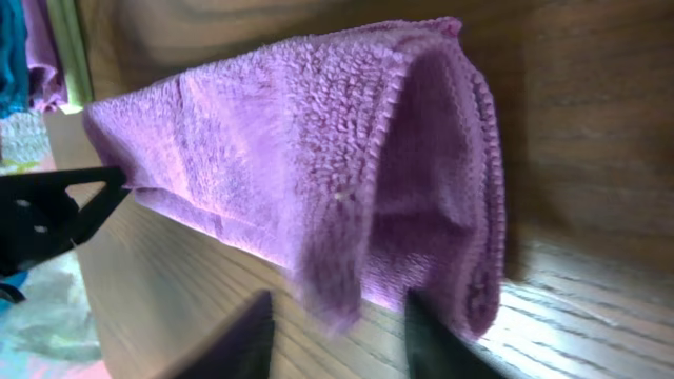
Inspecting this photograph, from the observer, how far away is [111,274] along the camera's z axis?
55.5cm

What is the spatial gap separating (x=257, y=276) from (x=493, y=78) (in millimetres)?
176

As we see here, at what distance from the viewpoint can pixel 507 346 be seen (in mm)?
112

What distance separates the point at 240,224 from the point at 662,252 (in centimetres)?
17.0

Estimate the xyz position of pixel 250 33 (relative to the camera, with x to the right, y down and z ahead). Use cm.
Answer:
(-4.2, -7.8, 17.1)

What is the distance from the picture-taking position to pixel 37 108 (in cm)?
39.8

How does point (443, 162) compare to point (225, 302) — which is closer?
point (443, 162)

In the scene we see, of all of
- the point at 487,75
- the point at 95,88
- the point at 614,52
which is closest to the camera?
the point at 614,52

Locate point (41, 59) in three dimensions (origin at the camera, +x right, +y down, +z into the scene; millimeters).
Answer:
(-297, -131, 344)

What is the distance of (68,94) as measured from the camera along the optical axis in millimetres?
384

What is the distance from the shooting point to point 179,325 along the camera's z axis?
0.353m

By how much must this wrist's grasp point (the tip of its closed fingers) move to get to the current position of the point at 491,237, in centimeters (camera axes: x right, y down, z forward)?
(4.6, -2.0, 0.4)

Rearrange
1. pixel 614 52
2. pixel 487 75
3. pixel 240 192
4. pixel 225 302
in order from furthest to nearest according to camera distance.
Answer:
pixel 225 302 → pixel 240 192 → pixel 487 75 → pixel 614 52

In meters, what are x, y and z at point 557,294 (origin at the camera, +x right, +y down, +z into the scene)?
(0.065, 0.031, 0.098)

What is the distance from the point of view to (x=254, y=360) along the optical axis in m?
0.077

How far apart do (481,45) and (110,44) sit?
0.354 m

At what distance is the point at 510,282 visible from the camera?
10.7 centimetres

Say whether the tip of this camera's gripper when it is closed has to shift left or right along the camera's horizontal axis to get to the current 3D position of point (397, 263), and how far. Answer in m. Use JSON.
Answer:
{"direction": "right", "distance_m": 0.021}

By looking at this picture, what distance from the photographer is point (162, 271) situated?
35.5cm

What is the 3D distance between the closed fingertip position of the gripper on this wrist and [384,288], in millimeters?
30

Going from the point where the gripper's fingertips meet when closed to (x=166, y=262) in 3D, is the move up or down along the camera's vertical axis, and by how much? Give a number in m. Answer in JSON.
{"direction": "down", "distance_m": 0.040}

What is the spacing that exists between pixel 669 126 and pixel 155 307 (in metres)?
0.469

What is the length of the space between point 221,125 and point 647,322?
0.568 ft

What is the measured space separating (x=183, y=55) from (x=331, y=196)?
19.5cm

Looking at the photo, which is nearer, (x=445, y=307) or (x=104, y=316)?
(x=445, y=307)

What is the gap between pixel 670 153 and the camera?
7.6 centimetres
